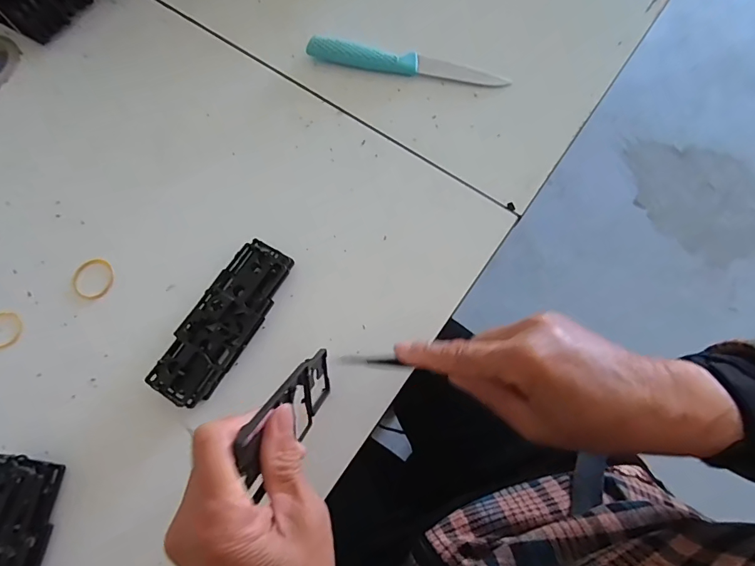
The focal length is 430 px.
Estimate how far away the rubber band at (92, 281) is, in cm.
33.8
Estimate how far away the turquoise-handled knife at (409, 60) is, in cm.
38.9
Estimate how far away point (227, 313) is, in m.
0.311
